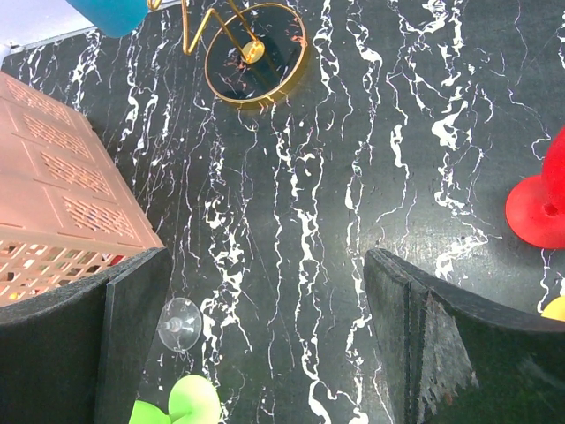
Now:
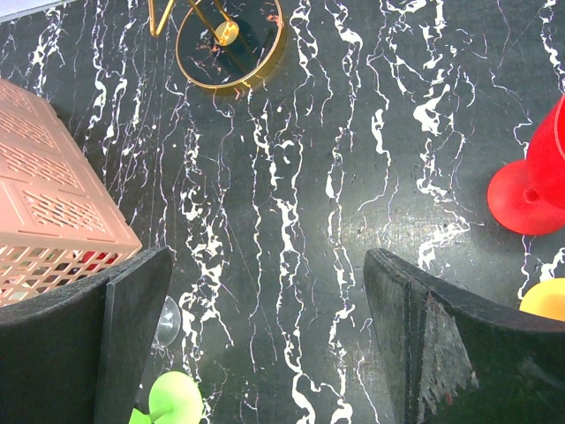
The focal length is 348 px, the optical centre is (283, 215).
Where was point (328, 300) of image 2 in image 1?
[346, 309]
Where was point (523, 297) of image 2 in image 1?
[542, 310]
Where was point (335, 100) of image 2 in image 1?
[355, 115]
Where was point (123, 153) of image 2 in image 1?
[152, 164]
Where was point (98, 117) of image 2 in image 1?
[130, 130]
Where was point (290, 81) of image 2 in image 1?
[312, 97]
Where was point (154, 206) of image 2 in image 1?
[180, 214]
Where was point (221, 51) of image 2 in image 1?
[247, 68]
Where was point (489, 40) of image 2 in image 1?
[507, 58]
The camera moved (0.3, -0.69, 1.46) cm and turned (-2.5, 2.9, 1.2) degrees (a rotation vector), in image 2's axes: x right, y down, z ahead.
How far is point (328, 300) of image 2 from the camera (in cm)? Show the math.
Match in image 1: (346, 309)
Lens distortion: small
Without the rotation = (346, 309) rotated by (2.5, -2.9, -1.2) degrees = (329, 291)
Disparity in y = 291 - 300 = -9 px, too small to triangulate
Depth by eye ~ 37.8 cm
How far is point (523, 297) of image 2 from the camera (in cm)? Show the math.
Match in image 1: (542, 310)
Lens distortion: small
Without the rotation = (542, 310) rotated by (2.5, -2.9, -1.2) degrees = (515, 286)
Disparity in y = 286 - 297 = -11 px
Pixels from centre = 286 - 215 = 71 px
Depth = (focal length * move down - pixels from centre * move ahead) / disparity = (348 * (-0.69) - 71 * 1.46) / (-11) = (-240.12 - 103.66) / (-11) = -343.78 / (-11) = 31.3 cm
